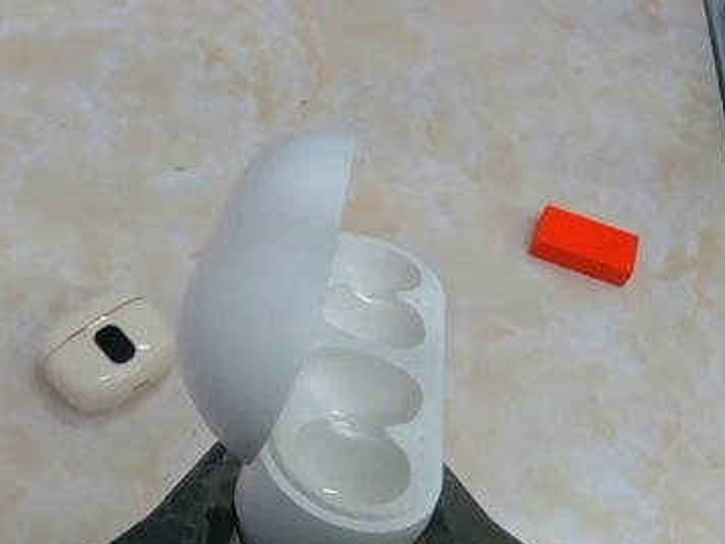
estimated depth of pixel 39,410 (mm) ... 358
pixel 231,276 depth (mm) ... 102
pixel 123,86 rearward offset from pixel 536,524 (mm) ... 108
